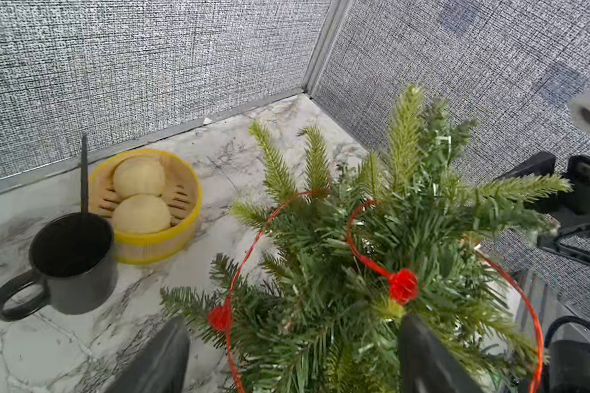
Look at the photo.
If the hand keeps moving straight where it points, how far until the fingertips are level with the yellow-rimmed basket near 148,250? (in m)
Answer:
Estimated 0.267 m.
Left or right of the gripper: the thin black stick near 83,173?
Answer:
Looks like left.
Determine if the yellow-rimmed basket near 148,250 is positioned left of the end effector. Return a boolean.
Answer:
true
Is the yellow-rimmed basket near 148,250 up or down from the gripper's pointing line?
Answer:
Go down.
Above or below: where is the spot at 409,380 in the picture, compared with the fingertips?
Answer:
In the picture, the spot at 409,380 is below the fingertips.
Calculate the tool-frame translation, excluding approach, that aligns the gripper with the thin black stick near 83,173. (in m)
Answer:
It's 0.235 m to the left and 0.091 m down in the gripper's frame.
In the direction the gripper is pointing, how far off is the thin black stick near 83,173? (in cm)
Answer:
The thin black stick near 83,173 is 24.7 cm ahead.
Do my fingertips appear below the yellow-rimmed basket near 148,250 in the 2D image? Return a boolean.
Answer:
True.
